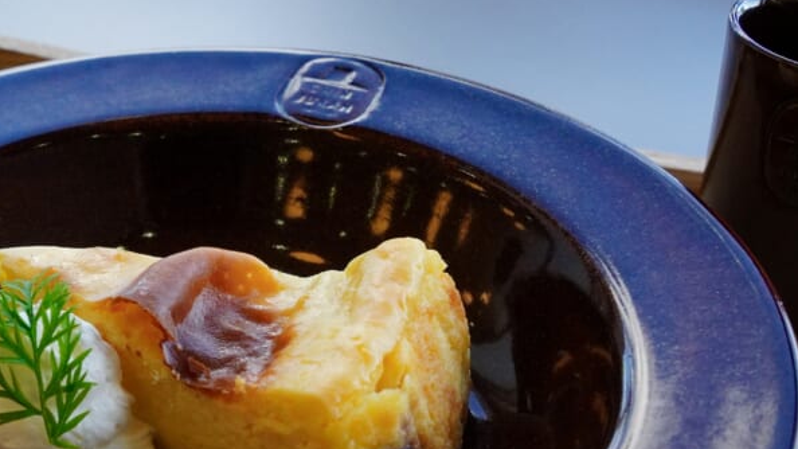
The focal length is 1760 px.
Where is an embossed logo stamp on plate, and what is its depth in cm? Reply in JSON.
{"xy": [332, 92], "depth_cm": 42.2}
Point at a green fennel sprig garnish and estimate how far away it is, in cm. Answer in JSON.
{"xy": [34, 355], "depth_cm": 34.3}
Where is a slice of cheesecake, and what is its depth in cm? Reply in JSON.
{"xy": [286, 387], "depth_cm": 33.5}
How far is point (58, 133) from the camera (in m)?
0.415
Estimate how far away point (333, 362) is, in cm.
33.9
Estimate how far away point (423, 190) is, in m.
0.406
